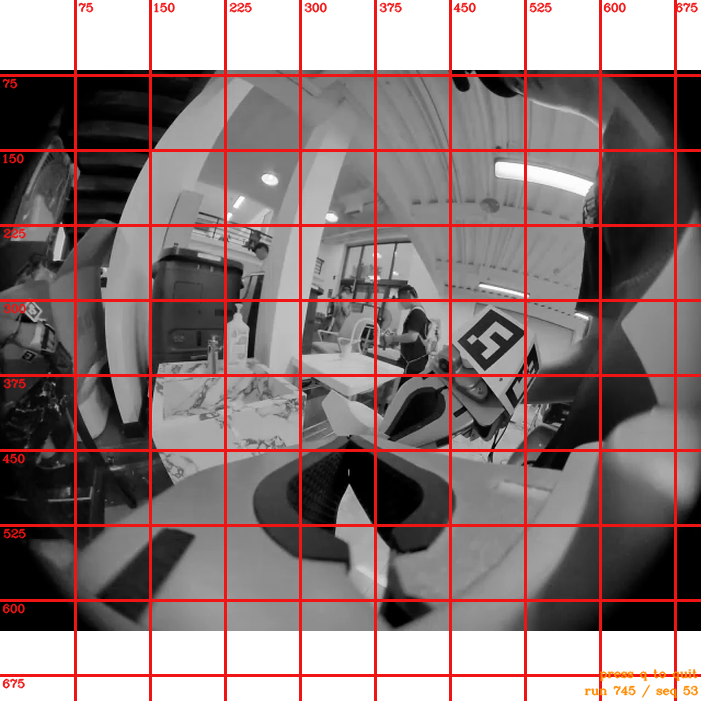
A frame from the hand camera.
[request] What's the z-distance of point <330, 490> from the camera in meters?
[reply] 0.08 m or so.
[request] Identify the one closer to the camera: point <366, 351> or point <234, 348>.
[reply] Point <234, 348> is closer to the camera.
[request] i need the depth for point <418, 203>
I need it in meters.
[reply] Estimated at 1.66 m.
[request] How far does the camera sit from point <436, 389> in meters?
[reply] 0.18 m from the camera.
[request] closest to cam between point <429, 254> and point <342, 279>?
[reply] Closer: point <429, 254>
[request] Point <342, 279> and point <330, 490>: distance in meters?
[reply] It comes to 7.49 m.
